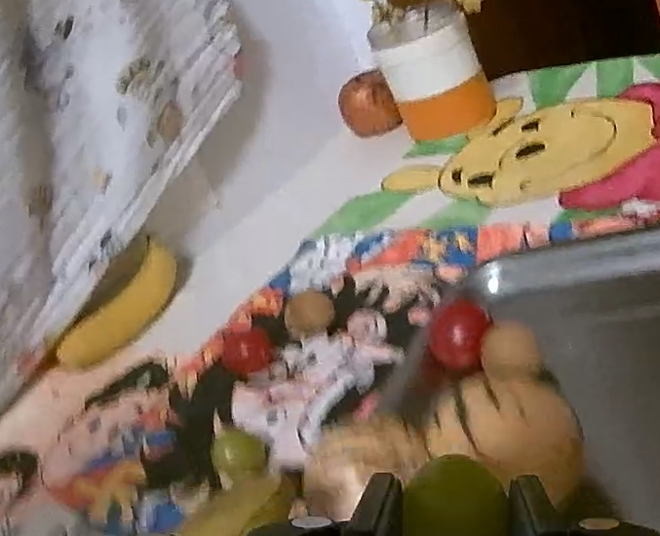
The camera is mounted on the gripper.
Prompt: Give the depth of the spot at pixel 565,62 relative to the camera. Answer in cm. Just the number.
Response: 75.9

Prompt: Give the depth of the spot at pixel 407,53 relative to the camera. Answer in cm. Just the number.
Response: 56.1

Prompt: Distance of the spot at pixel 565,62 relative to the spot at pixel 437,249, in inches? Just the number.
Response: 17.0

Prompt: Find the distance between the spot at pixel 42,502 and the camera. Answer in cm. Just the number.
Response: 40.6

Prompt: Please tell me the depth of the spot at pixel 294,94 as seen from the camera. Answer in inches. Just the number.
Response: 27.3

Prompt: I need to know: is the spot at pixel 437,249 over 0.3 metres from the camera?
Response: Yes.

